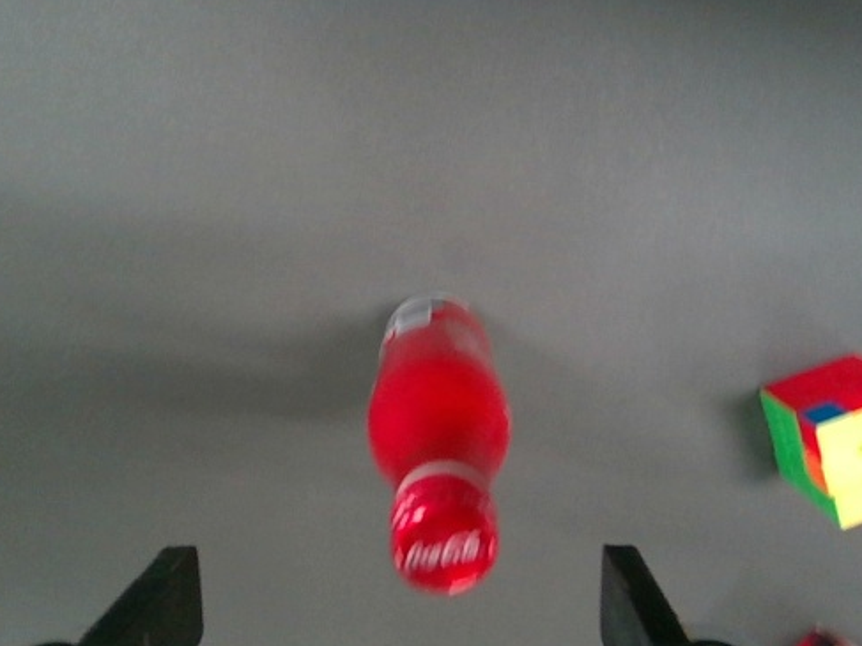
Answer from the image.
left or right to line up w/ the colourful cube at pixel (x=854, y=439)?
right
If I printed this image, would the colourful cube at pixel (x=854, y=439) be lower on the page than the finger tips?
no
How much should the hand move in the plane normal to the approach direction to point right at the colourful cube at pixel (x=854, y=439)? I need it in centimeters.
right: 20.9 centimeters and down: 2.4 centimeters
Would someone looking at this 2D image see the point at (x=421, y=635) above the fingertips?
no
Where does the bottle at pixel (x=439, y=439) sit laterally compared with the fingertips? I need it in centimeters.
right: 1.0 centimeters
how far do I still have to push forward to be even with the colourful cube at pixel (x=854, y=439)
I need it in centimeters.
about 16.9 centimeters
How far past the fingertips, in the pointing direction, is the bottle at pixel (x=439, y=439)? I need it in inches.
about 2.2 inches
